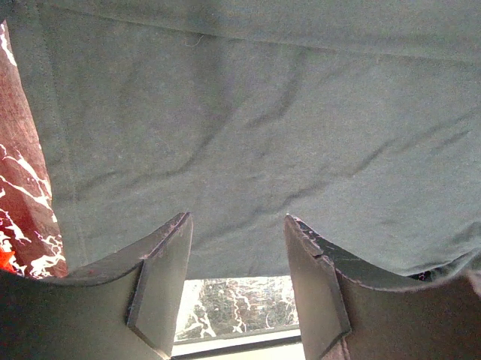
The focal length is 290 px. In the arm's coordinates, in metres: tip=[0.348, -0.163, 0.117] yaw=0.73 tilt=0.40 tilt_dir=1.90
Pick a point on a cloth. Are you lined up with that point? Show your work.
Cloth: at (239, 114)
Spot straight below the gripper: (218, 146)
Gap right in the image ≈ 0.017 m
Gap up in the image ≈ 0.026 m
Image right, in the arm's axes = (cos(yaw), sin(yaw)) = (cos(0.73), sin(0.73)) = (0.745, 0.667)
Image up, in the arm's axes = (-sin(yaw), cos(yaw)) = (-0.667, 0.745)
Move = gap right × image right + gap up × image up = 0.017 × (0.745, 0.667) + 0.026 × (-0.667, 0.745) = (-0.005, 0.031) m
Target = tip + move = (0.348, -0.163) + (-0.005, 0.031) = (0.343, -0.132) m
Distance to move = √((-0.005)² + 0.031²) = 0.031 m
Lined up (within 0.02 m)? 0.031 ≥ 0.02, so no
